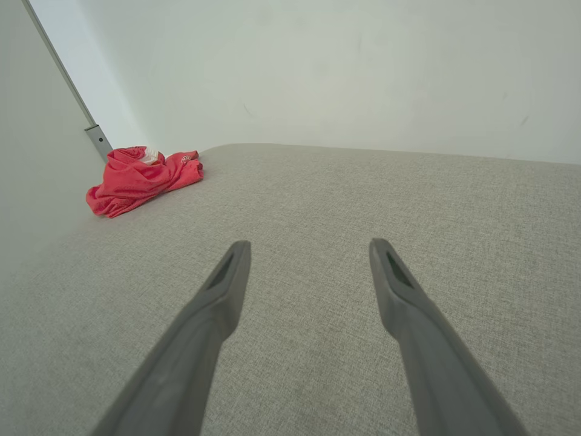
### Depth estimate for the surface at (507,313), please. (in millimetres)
About 157 mm

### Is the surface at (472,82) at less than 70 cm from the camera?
Yes

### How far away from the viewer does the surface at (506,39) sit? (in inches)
About 15.7 in

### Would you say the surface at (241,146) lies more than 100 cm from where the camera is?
No

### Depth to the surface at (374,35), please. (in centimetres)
About 50.6 cm

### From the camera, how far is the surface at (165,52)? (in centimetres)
About 84.6 cm

